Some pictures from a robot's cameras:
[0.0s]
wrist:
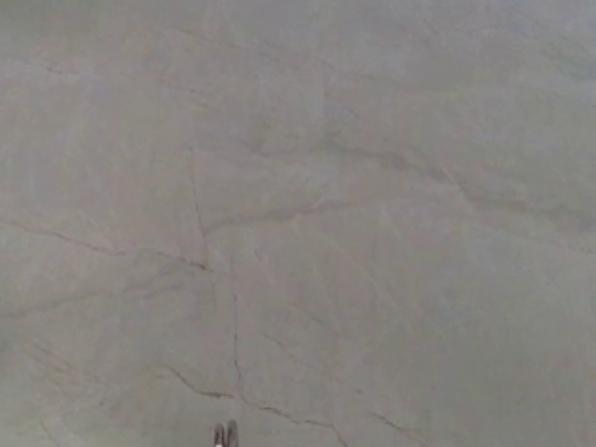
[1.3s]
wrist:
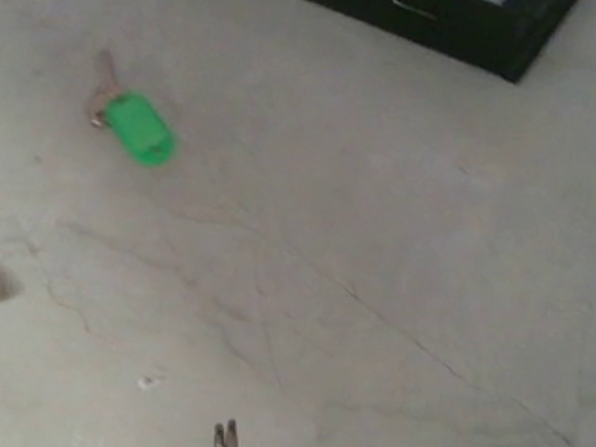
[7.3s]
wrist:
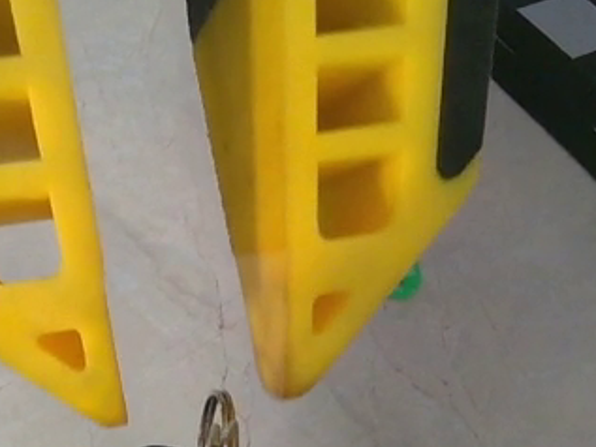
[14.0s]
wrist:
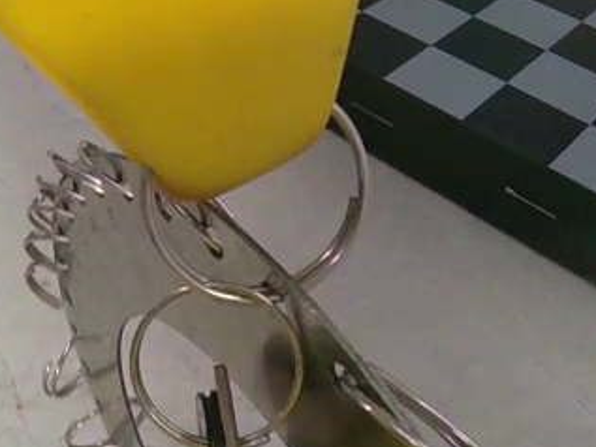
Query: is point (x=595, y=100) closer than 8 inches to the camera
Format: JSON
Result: {"value": false}
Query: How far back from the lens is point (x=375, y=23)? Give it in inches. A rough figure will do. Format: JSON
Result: {"value_in": 14}
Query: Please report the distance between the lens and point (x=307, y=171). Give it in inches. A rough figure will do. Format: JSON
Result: {"value_in": 14}
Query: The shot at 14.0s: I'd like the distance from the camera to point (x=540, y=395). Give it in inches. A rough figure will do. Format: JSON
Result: {"value_in": 11}
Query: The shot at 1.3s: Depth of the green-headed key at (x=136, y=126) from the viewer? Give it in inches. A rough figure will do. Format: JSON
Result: {"value_in": 14}
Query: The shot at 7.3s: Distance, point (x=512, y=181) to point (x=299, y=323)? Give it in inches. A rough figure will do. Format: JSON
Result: {"value_in": 11}
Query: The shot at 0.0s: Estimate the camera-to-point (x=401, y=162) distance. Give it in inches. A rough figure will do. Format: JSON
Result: {"value_in": 13}
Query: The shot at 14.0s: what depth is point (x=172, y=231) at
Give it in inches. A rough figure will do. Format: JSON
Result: {"value_in": 4}
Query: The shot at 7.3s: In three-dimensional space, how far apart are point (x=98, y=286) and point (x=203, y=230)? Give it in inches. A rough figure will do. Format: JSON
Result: {"value_in": 9}
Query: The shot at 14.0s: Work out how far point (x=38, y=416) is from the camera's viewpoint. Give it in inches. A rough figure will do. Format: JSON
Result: {"value_in": 9}
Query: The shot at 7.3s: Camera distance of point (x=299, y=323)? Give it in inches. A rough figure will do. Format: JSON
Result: {"value_in": 4}
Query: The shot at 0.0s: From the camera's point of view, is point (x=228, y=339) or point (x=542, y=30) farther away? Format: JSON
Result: {"value": "point (x=542, y=30)"}
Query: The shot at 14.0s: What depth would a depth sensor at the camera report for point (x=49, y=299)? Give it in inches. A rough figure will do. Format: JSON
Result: {"value_in": 10}
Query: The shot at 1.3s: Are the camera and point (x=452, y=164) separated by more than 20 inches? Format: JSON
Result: {"value": false}
